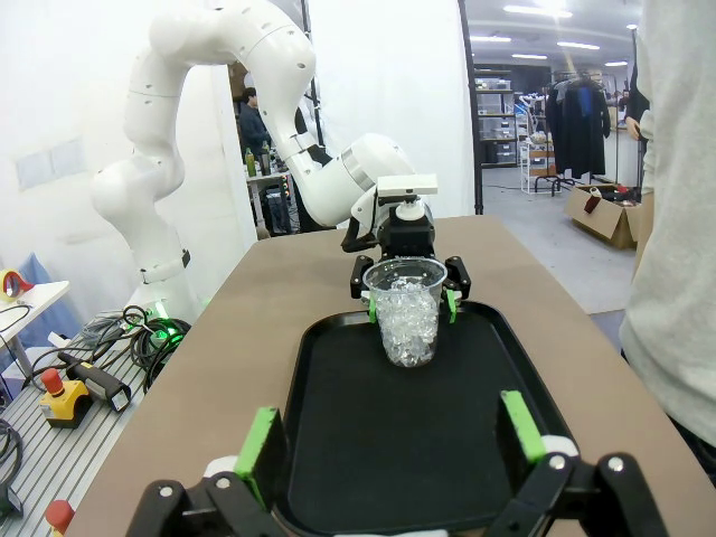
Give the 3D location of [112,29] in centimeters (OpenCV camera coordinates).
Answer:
(-121.1, -128.2, 153.6)

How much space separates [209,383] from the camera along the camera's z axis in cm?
46.4

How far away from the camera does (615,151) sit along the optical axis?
3.797 meters

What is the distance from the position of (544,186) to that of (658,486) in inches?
195.80

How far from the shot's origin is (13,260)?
6.564 feet

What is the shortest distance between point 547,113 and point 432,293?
174.54 inches

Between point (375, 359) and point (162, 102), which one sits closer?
point (375, 359)

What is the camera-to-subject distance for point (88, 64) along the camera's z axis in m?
1.591

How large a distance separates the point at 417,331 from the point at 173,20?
0.610m

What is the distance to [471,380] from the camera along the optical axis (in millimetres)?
397

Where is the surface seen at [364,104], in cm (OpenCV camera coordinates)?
(8.3, -106.5, 230.3)

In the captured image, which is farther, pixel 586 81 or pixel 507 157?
pixel 507 157

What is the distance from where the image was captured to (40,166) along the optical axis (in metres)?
1.777

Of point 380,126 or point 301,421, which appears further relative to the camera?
point 380,126

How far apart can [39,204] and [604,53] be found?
661.0 centimetres

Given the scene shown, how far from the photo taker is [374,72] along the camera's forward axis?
2201 millimetres

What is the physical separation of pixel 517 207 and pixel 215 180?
3150 mm

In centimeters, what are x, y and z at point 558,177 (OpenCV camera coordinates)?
(240.3, -120.1, 418.5)

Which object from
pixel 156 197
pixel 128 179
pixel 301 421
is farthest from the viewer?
pixel 156 197

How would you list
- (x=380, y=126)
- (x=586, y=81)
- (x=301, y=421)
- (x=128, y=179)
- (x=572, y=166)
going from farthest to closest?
(x=572, y=166) → (x=586, y=81) → (x=380, y=126) → (x=128, y=179) → (x=301, y=421)

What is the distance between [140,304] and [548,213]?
3.820 meters

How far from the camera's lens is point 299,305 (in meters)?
0.619

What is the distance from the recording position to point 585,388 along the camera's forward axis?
0.349 metres
